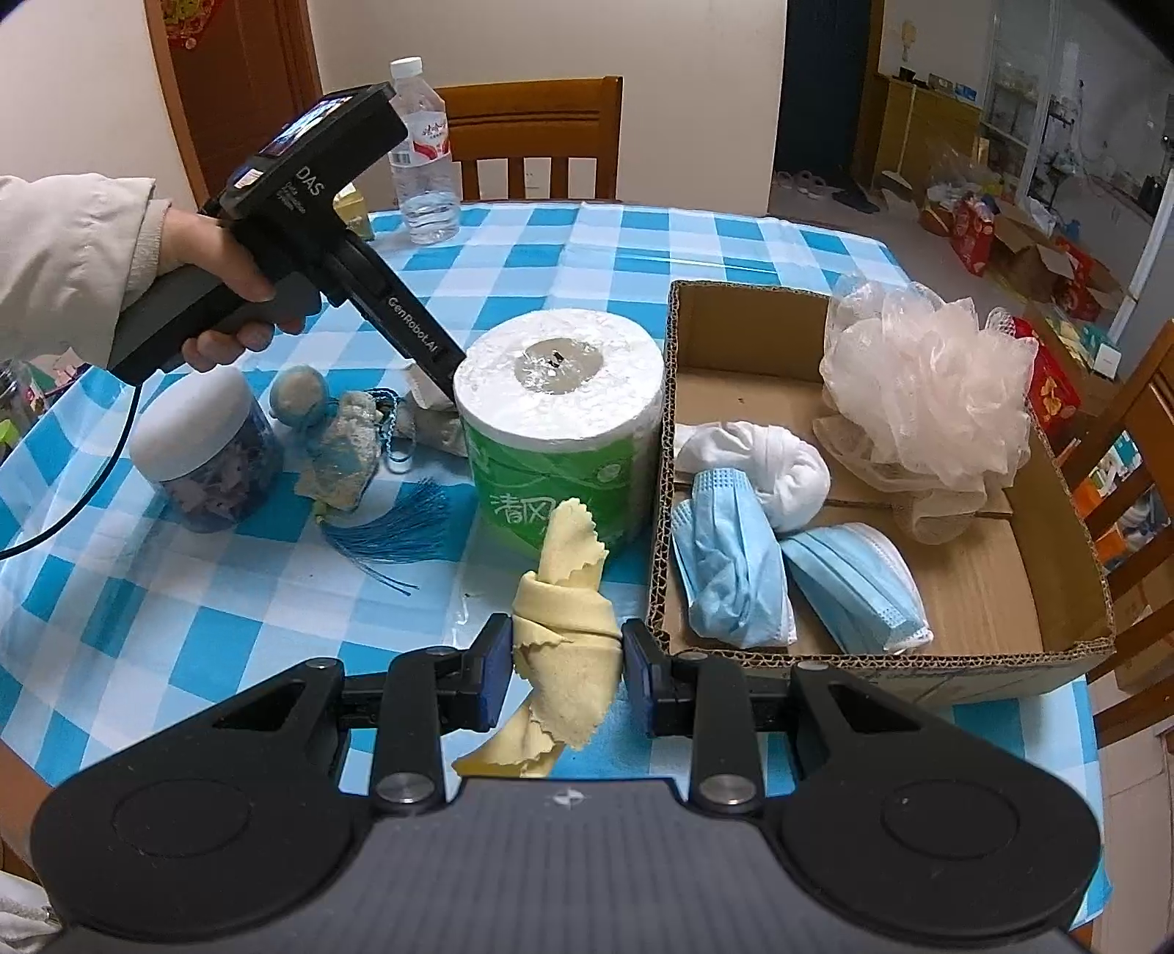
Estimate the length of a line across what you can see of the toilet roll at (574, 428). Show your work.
True size ≈ 8.5 cm
Endpoints: (465, 433), (659, 425)
Size in pixels = √((659 − 465)² + (433 − 425)²) = 194 px
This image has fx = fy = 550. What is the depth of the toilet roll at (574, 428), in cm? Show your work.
Distance = focal length × true size ÷ size in pixels = 550 × 8.5 ÷ 194 = 24.1 cm
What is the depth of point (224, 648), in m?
0.261
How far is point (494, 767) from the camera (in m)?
0.135
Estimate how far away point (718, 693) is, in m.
0.088
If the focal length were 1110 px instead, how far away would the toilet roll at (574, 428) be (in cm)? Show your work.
Distance = focal length × true size ÷ size in pixels = 1110 × 8.5 ÷ 194 = 48.6 cm
